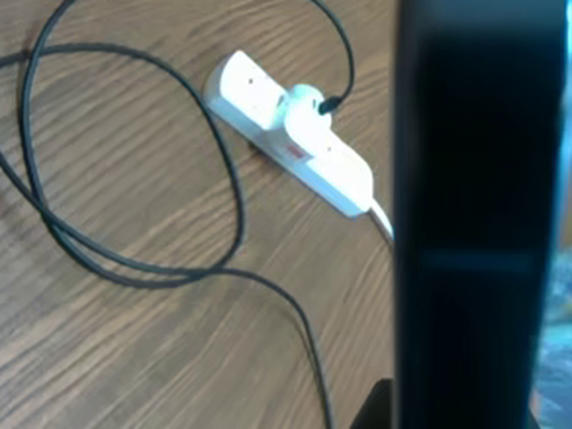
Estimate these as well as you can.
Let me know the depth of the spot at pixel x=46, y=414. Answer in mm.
403 millimeters.
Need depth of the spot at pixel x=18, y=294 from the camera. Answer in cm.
41.2 centimeters.
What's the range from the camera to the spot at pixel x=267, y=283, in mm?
557 millimeters.
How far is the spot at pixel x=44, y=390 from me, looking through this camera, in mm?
406 millimeters.
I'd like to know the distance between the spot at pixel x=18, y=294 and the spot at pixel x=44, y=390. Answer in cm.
5.8 centimeters.
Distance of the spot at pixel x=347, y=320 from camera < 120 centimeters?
Yep.
